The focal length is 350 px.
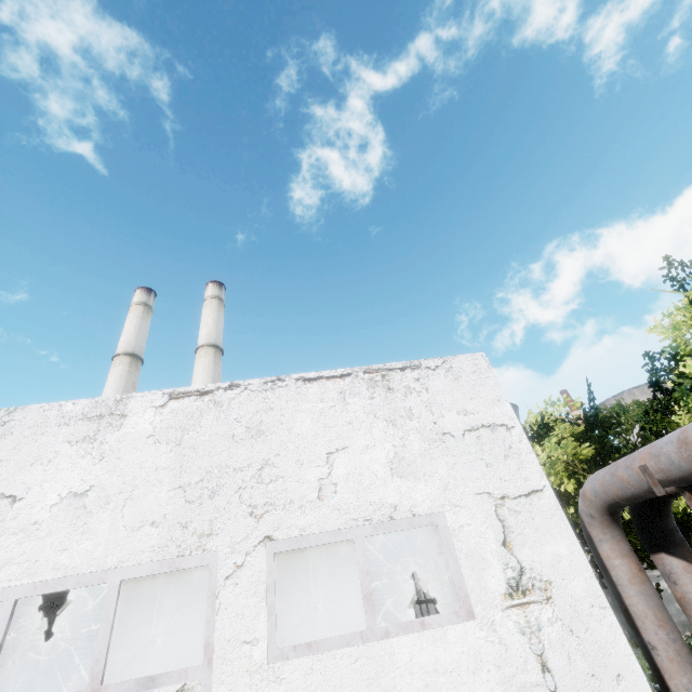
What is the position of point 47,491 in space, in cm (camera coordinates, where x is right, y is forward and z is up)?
(-459, 531, -223)

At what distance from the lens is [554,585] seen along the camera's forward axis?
4.79 m

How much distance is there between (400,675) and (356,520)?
177 cm

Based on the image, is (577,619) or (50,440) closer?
(577,619)

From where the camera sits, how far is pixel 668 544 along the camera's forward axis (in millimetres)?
5566

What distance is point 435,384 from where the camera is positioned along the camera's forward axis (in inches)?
264

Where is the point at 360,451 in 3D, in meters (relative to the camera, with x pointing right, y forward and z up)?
(0.25, 5.85, -1.78)

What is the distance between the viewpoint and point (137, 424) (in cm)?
601

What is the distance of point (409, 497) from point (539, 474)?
223 cm

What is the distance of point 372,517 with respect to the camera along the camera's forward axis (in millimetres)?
5238

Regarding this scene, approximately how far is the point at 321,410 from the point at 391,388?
1403 mm

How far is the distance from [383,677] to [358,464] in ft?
8.43

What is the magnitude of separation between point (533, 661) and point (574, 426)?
8318 millimetres

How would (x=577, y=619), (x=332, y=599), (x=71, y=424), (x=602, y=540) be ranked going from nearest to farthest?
1. (x=577, y=619)
2. (x=602, y=540)
3. (x=71, y=424)
4. (x=332, y=599)

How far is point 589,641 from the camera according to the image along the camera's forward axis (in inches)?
175

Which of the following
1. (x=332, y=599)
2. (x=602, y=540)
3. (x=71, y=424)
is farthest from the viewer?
(x=332, y=599)

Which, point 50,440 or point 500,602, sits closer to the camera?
point 500,602

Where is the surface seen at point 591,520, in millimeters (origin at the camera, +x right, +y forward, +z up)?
(4060, 5711, -2882)

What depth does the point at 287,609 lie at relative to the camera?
18969 mm

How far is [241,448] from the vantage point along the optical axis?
5.82 meters

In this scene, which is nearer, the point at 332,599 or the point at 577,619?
the point at 577,619

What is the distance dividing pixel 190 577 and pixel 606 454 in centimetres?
2159

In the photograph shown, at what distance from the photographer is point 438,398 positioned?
21.4ft
